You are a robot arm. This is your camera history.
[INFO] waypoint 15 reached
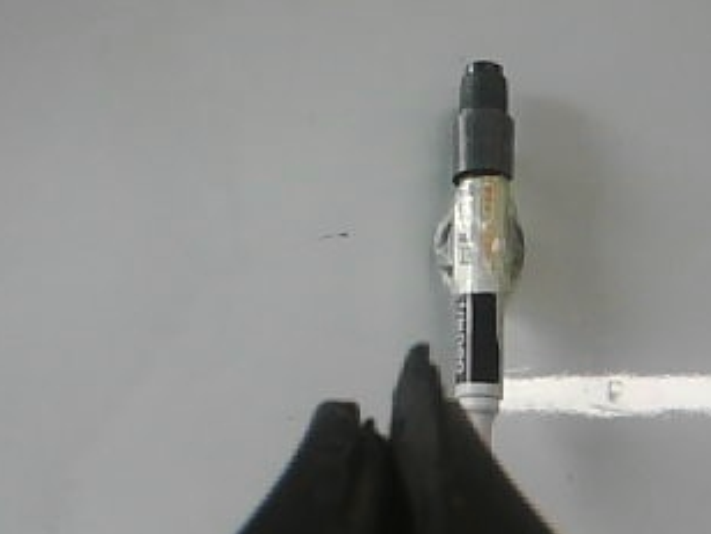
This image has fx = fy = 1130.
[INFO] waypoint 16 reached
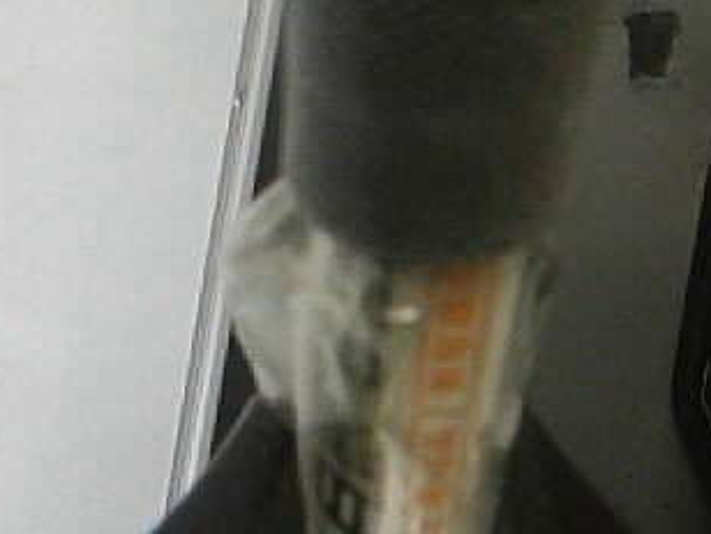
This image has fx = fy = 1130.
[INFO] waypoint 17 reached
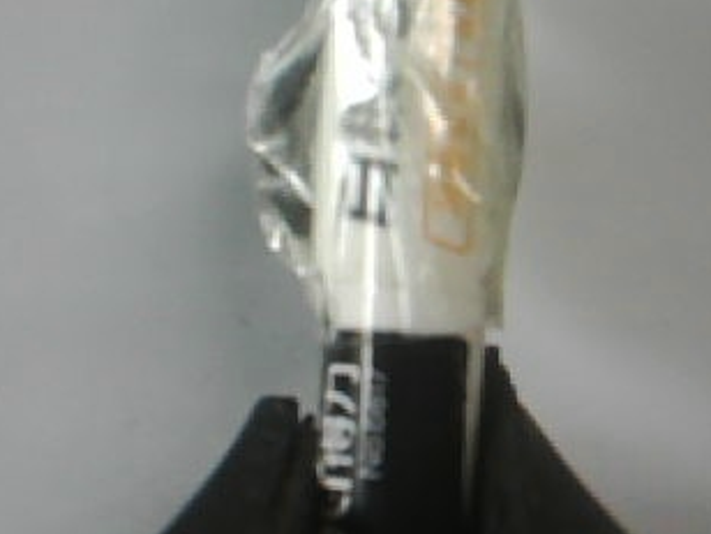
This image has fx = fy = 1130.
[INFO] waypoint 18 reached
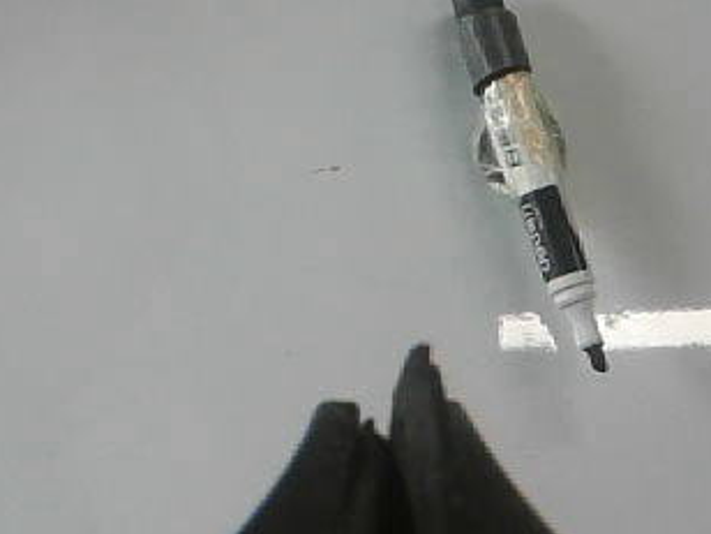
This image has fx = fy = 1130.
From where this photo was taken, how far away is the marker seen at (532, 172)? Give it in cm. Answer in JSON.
{"answer_cm": 34.9}
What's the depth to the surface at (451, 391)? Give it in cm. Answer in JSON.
{"answer_cm": 36.7}
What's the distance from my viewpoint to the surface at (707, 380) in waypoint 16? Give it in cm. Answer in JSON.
{"answer_cm": 95.5}
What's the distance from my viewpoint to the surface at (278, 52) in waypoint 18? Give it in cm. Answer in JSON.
{"answer_cm": 38.7}
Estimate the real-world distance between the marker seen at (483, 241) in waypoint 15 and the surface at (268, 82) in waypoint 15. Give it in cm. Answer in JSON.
{"answer_cm": 10.1}
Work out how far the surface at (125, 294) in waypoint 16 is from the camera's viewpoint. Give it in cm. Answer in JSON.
{"answer_cm": 42.9}
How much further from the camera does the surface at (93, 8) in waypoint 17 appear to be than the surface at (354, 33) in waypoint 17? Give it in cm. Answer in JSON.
{"answer_cm": 2.7}
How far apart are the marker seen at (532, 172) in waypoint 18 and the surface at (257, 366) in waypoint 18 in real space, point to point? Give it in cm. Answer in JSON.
{"answer_cm": 10.9}
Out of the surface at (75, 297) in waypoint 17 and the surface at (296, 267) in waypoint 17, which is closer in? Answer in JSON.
{"answer": "surface at (296, 267) in waypoint 17"}
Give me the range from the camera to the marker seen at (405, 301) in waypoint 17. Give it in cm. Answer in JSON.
{"answer_cm": 10.5}
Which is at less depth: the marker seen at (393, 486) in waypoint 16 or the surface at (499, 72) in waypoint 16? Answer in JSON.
{"answer": "surface at (499, 72) in waypoint 16"}
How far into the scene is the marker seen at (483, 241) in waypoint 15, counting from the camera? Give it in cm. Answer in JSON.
{"answer_cm": 35.8}
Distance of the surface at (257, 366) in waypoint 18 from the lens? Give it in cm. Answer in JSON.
{"answer_cm": 37.1}
